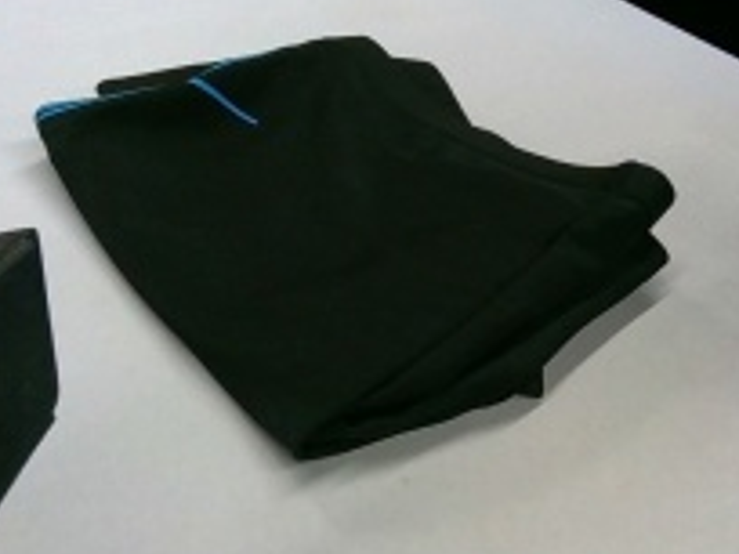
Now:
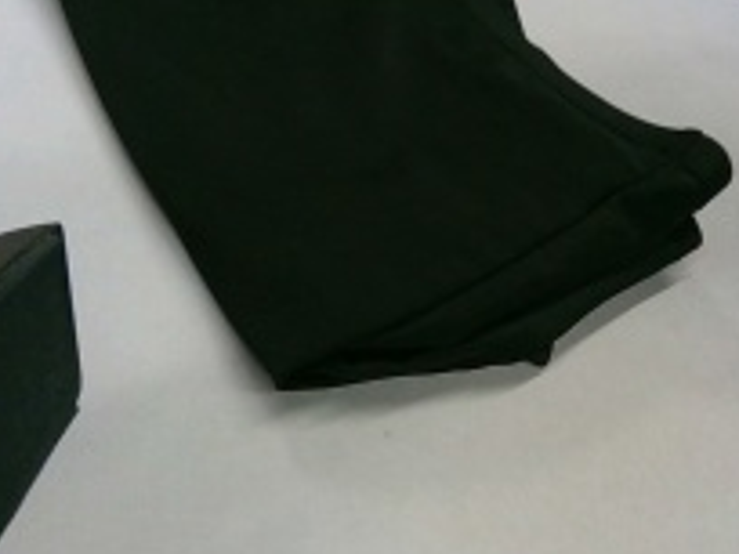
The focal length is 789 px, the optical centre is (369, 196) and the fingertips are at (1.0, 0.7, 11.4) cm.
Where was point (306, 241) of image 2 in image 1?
[299, 335]
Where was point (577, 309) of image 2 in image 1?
[555, 339]
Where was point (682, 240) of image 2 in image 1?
[648, 260]
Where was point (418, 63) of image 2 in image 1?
[375, 170]
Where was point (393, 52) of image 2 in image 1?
[351, 167]
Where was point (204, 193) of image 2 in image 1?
[211, 319]
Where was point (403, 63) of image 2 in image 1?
[362, 173]
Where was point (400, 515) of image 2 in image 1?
[428, 547]
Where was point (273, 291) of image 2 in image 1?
[279, 381]
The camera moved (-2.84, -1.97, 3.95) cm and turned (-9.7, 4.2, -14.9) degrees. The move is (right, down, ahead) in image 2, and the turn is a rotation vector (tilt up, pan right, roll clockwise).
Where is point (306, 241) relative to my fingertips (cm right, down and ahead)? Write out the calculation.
In image 1: (299, 335)
Lens distortion: small
Corrected for the turn = (299, 335) rotated by (9.7, -4.2, 14.9) degrees = (226, 172)
Shift in x = 226 - 306 = -80 px
Pixels from centre = 226 - 369 = -143 px
Depth = (focal length * move right - pixels from centre * move ahead) / shift = (789 * (-2.84) - (-143) * 3.95) / (-80) = (-2240.76 - (-564.85)) / (-80) = -1675.91 / (-80) = 20.9 cm
Right of the camera = (x - centre x) * depth / focal length = (306 - 369) * 20.9 / 789 = -1.7 cm
Down from the camera = (y - centre y) * depth / focal length = (241 - 196) * 20.9 / 789 = 1.2 cm
From the fingertips = (right, down, depth) - fingertips = (-1.7, 1.2, 20.9) - (1.0, 0.7, 11.4) = (-2.7, 0.5, 9.5) cm
Between the fingers? no
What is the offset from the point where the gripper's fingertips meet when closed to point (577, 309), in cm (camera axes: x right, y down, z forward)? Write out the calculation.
In image 1: (555, 339)
Lens distortion: small
Corrected for the turn = (555, 339) rotated by (9.7, -4.2, 14.9) degrees = (468, 238)
Shift in x = 468 - 577 = -109 px
Pixels from centre = 468 - 369 = 99 px
Depth = (focal length * move right - pixels from centre * move ahead) / shift = (789 * (-2.84) - 99 * 3.95) / (-109) = (-2240.76 - 391.05) / (-109) = -2631.81 / (-109) = 24.1 cm
Right of the camera = (x - centre x) * depth / focal length = (577 - 369) * 24.1 / 789 = 6.4 cm
Down from the camera = (y - centre y) * depth / focal length = (309 - 196) * 24.1 / 789 = 3.5 cm
From the fingertips = (right, down, depth) - fingertips = (6.4, 3.5, 24.1) - (1.0, 0.7, 11.4) = (5.4, 2.8, 12.7) cm
Between the fingers? no
